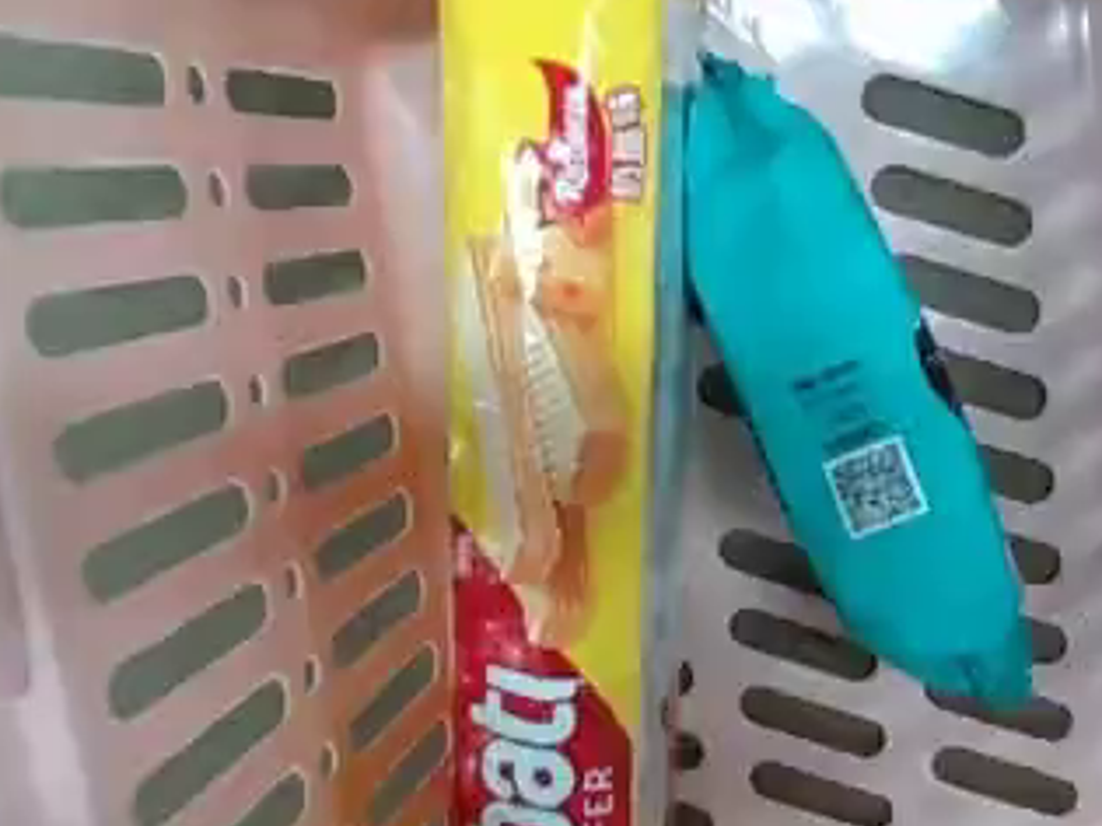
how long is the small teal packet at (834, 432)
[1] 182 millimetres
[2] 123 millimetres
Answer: [2]
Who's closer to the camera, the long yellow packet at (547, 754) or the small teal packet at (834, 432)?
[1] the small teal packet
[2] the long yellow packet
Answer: [2]
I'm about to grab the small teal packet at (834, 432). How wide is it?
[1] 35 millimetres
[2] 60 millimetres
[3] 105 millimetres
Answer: [1]
